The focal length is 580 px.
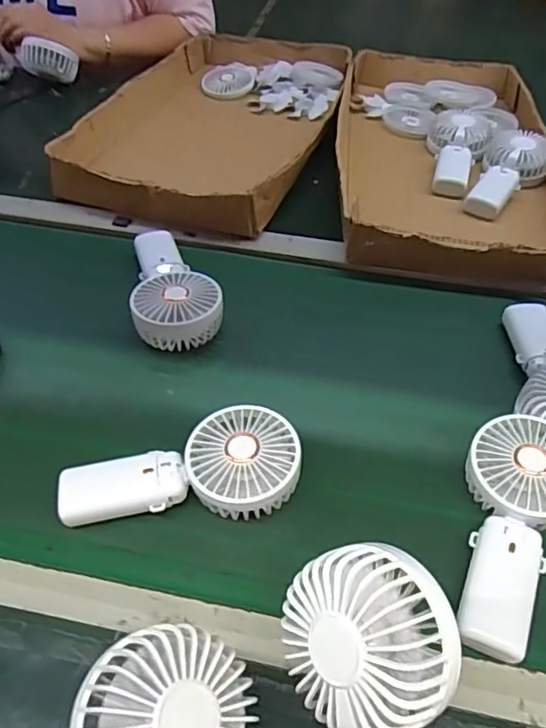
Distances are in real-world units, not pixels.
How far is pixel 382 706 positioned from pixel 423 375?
352 mm

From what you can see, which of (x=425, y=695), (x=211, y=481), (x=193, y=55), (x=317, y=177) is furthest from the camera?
(x=193, y=55)

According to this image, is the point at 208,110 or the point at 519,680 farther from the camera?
the point at 208,110

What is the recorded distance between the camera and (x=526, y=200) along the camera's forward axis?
753 mm

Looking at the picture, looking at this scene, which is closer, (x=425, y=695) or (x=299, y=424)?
(x=425, y=695)

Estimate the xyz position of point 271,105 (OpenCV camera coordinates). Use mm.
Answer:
(-2, -410, 918)

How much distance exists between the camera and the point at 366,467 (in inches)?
20.23

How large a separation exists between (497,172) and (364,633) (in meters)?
0.66

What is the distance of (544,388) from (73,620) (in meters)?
0.41

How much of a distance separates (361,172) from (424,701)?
67.7 cm

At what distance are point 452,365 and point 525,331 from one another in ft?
0.26

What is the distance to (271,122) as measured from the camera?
88.1cm

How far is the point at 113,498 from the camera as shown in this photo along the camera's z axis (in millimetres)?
435

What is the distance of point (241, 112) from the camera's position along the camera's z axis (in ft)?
2.97

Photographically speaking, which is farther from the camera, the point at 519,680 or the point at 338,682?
the point at 519,680

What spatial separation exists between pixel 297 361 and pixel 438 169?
37.0 centimetres

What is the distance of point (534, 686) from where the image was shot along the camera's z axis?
0.37 metres

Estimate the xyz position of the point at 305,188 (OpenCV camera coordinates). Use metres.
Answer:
(0.044, -0.237, 0.781)

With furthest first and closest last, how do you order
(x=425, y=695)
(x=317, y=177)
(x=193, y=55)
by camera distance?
(x=193, y=55) → (x=317, y=177) → (x=425, y=695)

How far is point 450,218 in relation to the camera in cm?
70.6

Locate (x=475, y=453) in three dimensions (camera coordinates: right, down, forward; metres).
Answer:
(0.159, 0.071, 0.455)

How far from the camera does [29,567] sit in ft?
1.37

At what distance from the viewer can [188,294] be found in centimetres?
56.4
